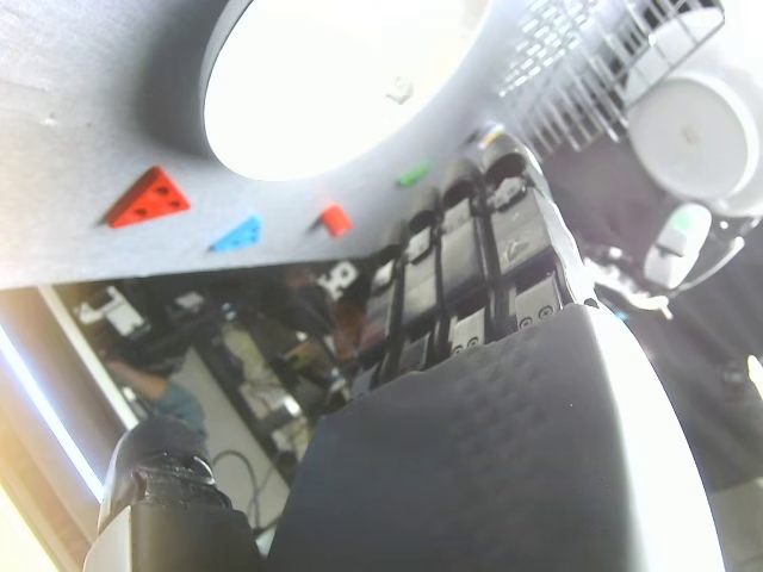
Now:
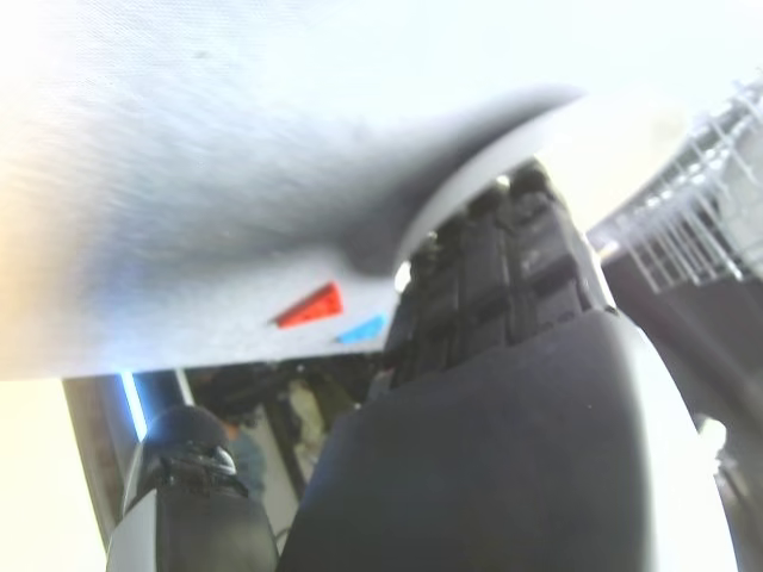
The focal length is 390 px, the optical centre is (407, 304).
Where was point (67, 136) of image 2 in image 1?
out of view
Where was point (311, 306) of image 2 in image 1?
[142, 199]
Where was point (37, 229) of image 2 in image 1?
out of view
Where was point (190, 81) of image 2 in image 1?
out of view
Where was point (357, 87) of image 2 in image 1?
out of view
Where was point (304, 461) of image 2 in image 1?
[252, 399]
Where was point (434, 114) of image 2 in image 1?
out of view
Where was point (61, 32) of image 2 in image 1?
out of view
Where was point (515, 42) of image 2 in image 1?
out of view
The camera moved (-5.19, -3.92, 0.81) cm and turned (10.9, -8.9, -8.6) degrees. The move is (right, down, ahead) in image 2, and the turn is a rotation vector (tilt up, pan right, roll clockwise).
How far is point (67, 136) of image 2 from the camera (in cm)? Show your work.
In image 1: out of view, so can't triangulate
Depth ~ 9.0 cm
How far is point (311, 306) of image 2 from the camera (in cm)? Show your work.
In image 1: (142, 199)
Lens distortion: small
Corrected for the turn = (142, 199) rotated by (-10.9, 8.9, 8.6) degrees = (241, 251)
Parallax in x = 241 - 311 = -70 px
Pixels from centre = 241 - 407 = -166 px
Depth = (focal length * move right - pixels from centre * move ahead) / parallax = (390 * (-5.19) - (-166) * 0.81) / (-70) = (-2024.1 - (-134.46)) / (-70) = -1889.64 / (-70) = 27.0 cm
